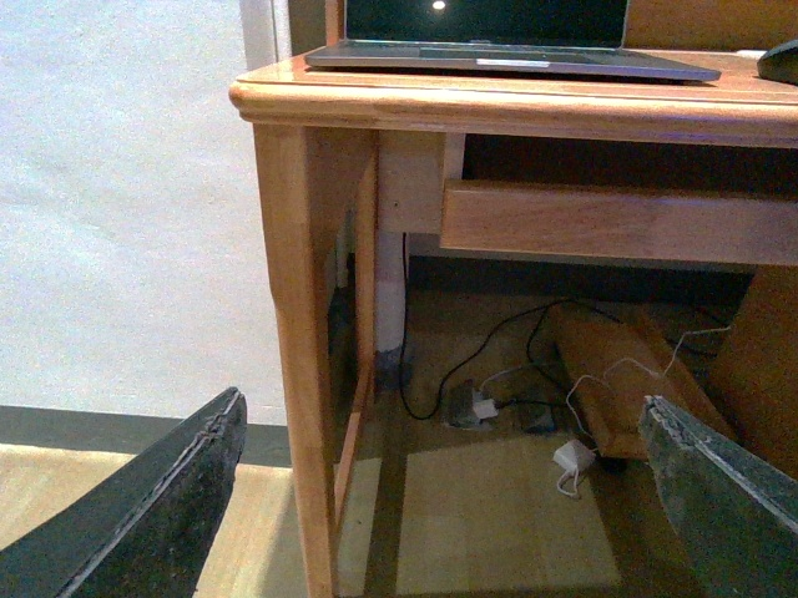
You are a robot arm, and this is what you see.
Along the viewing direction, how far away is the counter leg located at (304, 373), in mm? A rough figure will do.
The z-distance from the camera to the counter leg located at (304, 373) is 435 mm.
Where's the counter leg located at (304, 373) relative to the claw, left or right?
The lateral correction needed for the counter leg located at (304, 373) is to the left.
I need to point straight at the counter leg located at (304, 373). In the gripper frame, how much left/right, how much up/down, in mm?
To center the counter leg located at (304, 373) on the tool axis, the gripper moves 90 mm left and 199 mm down.
